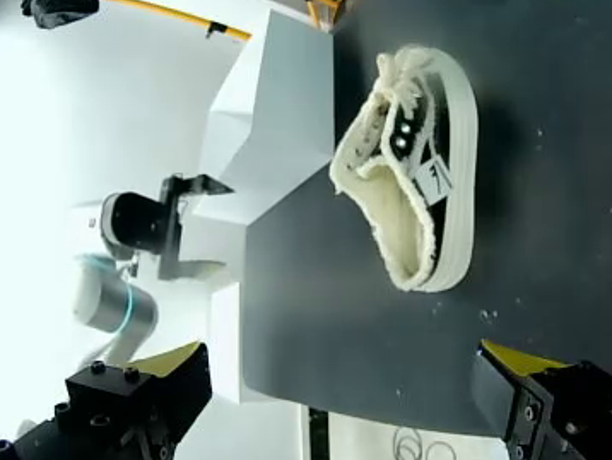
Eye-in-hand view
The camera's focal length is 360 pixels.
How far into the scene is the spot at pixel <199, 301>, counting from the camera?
Around 162.8 centimetres.

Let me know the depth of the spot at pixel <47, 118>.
138.5 centimetres.

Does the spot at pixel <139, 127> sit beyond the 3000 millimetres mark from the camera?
No

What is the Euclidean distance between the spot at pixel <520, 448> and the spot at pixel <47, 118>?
Close to 197.4 centimetres.

